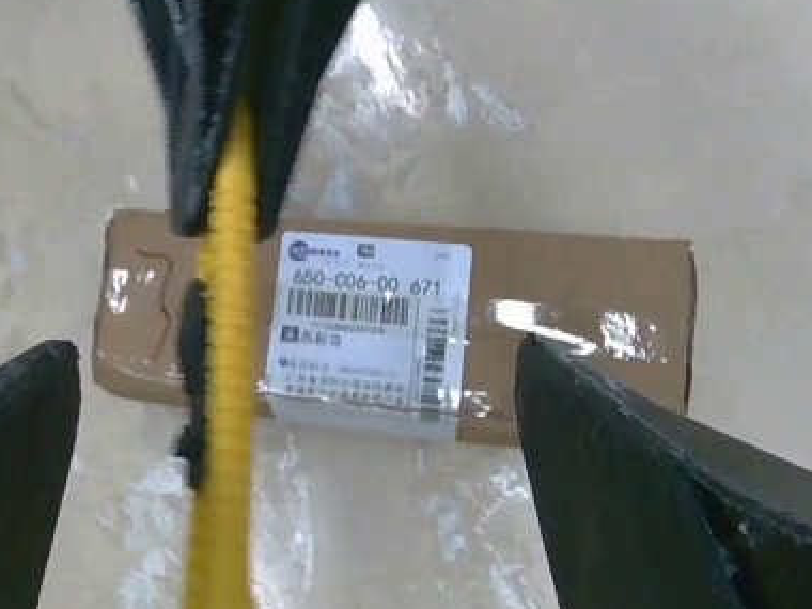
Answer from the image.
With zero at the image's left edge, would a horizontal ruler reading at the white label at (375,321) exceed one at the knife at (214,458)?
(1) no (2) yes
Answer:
2
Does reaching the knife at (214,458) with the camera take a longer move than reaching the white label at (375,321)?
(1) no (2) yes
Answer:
1
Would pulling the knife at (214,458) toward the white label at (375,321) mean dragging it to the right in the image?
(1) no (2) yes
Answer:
2
